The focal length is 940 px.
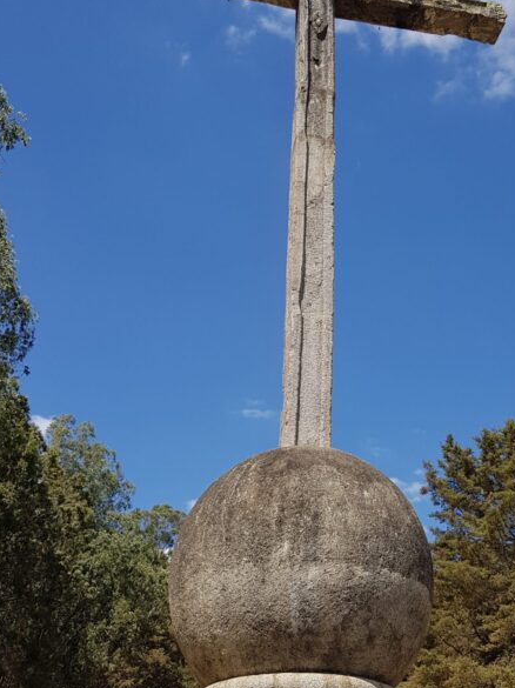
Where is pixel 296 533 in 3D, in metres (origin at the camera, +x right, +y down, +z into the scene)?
(0.16, 0.77, 3.88)

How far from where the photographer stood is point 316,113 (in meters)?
5.76

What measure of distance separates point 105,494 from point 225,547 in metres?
40.9

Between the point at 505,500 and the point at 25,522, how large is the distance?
1348cm

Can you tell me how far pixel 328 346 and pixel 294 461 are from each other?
1128 mm

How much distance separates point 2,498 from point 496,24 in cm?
2221

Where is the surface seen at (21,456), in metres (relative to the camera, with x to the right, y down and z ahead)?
(-6.67, 3.19, 27.62)

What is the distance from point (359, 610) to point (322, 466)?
63 centimetres

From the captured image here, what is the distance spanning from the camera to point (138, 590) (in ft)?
124

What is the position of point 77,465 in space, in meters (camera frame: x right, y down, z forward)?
(-8.04, 5.40, 43.38)

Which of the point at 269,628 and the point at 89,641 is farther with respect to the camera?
the point at 89,641

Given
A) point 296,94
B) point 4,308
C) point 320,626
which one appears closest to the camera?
point 320,626

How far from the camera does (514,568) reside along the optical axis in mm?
22753

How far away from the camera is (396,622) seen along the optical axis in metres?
3.90

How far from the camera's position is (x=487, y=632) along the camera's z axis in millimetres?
23130

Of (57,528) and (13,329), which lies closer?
(13,329)

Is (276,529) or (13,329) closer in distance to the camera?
(276,529)

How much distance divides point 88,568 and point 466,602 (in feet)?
50.3

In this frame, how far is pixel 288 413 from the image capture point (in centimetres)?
496

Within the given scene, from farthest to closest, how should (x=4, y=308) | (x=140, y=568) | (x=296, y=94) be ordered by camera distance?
(x=140, y=568) → (x=4, y=308) → (x=296, y=94)

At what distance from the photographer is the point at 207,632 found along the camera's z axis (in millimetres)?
3944

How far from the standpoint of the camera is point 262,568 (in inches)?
152

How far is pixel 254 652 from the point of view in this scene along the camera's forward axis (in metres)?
3.85
